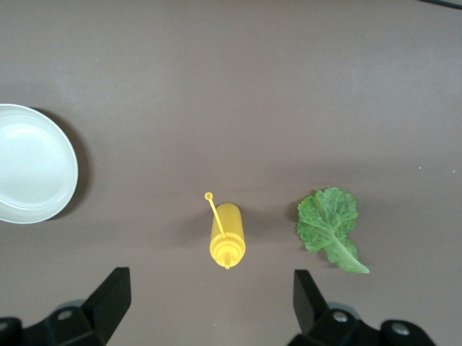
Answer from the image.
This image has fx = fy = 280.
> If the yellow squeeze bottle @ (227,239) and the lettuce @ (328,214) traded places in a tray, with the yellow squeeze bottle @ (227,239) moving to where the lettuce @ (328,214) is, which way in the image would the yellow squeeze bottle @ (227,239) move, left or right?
Right
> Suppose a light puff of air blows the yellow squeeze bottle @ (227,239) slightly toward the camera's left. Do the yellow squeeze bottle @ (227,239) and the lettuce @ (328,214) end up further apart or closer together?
Further apart
